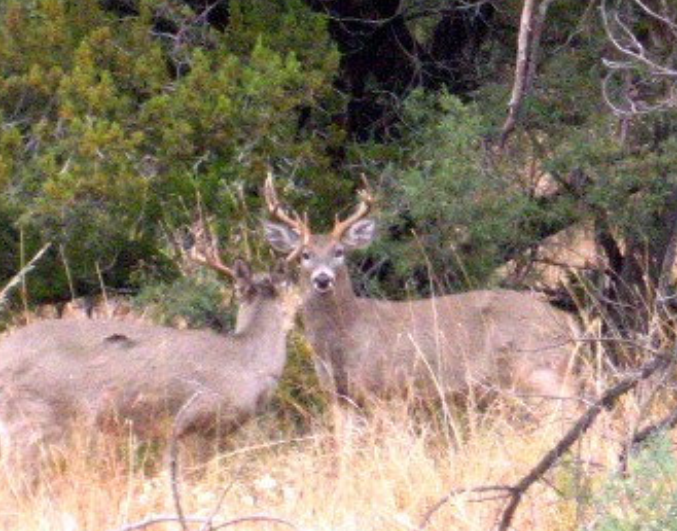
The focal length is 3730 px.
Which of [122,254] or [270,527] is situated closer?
[270,527]

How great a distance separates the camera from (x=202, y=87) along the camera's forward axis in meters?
17.2

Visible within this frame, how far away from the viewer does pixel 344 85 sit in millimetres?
21276

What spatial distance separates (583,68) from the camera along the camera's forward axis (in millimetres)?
20479

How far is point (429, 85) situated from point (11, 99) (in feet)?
16.3

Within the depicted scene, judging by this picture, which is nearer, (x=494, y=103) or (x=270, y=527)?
(x=270, y=527)

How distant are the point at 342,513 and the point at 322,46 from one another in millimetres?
6474

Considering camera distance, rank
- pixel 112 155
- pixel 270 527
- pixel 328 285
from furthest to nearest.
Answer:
pixel 328 285 → pixel 112 155 → pixel 270 527

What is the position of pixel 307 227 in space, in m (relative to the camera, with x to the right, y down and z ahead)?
(-0.16, -0.20, 19.49)

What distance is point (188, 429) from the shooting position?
1775 centimetres

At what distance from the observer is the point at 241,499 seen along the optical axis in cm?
1365

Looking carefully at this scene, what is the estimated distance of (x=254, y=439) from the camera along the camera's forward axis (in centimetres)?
1856

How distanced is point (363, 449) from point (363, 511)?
249 centimetres

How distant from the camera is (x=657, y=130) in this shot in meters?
19.6

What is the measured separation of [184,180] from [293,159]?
1.86 metres

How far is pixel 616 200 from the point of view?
63.8ft

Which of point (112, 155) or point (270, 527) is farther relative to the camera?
point (112, 155)

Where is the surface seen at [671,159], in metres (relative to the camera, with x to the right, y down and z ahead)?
(1.69, -0.54, 18.89)

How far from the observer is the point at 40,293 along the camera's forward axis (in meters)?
18.7

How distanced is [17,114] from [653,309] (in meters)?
3.53

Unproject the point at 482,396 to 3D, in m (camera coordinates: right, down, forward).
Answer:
(0.72, 0.66, 18.73)

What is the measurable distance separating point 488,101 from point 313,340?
5.29ft

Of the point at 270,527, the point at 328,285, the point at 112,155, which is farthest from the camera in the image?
the point at 328,285
